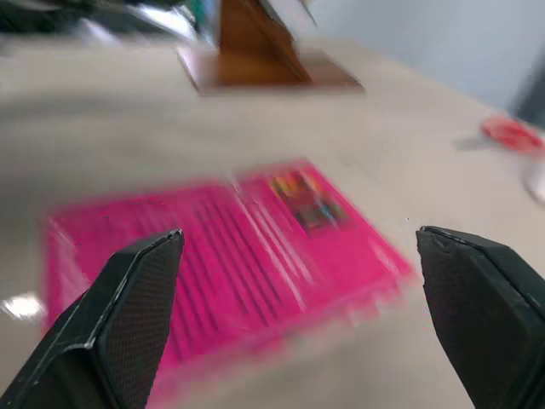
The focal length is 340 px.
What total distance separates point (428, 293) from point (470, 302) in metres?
0.02

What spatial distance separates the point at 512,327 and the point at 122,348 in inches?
2.84

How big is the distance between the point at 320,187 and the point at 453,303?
23.4 centimetres

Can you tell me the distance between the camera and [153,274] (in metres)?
0.08

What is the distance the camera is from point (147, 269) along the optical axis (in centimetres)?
7.6

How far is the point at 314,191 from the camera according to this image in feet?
0.99

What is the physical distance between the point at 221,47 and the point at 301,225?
0.45 metres

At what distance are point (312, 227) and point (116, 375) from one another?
0.21 m

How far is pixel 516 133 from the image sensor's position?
1.595 feet

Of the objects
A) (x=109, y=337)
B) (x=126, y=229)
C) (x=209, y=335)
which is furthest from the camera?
(x=126, y=229)

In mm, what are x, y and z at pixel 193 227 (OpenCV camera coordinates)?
(-55, 18, 249)

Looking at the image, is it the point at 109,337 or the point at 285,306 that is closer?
the point at 109,337

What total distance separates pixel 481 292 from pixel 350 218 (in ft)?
0.69

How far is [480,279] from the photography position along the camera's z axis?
0.07 meters

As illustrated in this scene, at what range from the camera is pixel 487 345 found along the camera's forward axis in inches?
2.62

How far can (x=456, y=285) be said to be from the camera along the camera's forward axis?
0.08 metres

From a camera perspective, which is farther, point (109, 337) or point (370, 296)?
point (370, 296)

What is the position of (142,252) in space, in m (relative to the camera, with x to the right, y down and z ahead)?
(-0.029, 0.011, 0.078)

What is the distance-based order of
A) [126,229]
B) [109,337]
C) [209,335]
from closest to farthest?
[109,337] → [209,335] → [126,229]

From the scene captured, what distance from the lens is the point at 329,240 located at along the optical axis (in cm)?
25.4

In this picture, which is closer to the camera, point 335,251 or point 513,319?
point 513,319

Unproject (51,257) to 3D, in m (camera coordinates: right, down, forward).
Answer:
(-0.143, 0.035, 0.219)

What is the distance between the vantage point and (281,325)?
19.5cm
